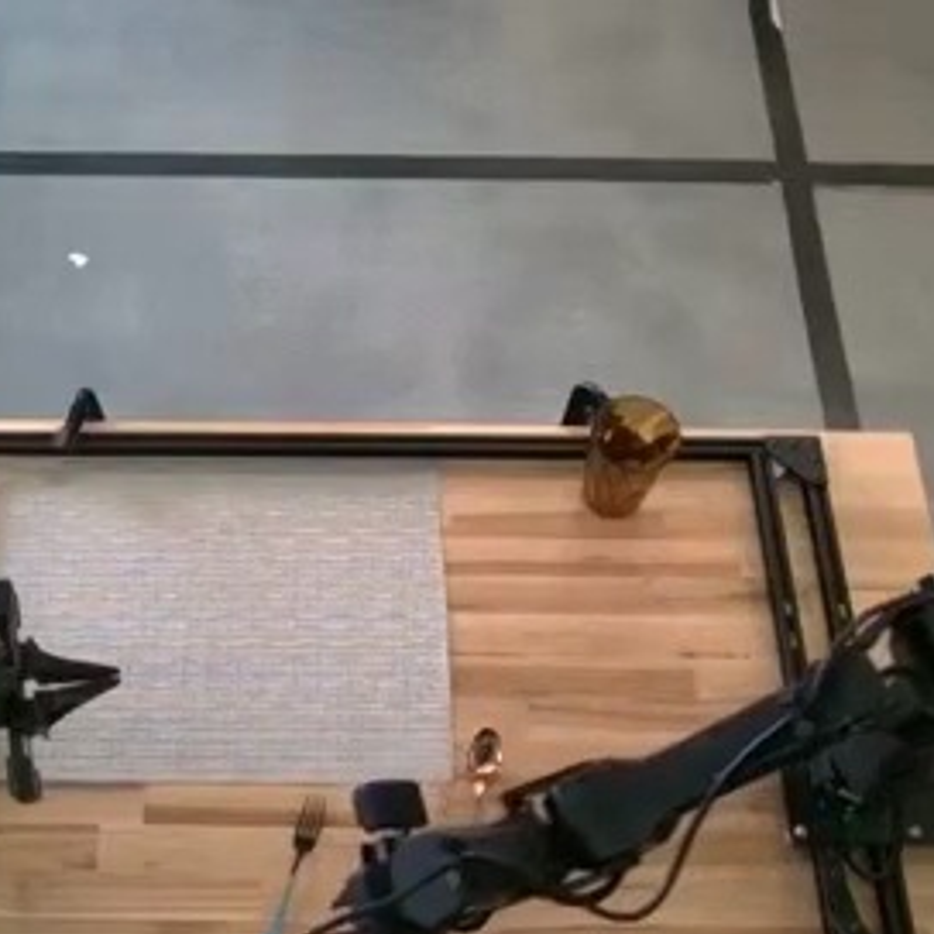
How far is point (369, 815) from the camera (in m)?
0.848
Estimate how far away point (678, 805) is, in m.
0.708
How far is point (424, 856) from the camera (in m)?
0.722
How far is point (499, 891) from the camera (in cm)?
72.0
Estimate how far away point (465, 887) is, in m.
0.701
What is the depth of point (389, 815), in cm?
84.5
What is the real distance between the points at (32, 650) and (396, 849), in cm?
33.6
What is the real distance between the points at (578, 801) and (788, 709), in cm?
14.7
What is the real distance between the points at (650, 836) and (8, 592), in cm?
53.9
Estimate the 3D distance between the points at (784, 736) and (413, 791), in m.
0.303
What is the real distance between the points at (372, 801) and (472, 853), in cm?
15.9
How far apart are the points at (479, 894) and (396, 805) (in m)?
0.163
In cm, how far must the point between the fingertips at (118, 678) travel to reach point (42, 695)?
6.8
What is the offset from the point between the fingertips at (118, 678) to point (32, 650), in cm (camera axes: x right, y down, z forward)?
-6.4, -2.4, -3.4
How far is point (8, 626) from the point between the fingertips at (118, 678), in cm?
10.2
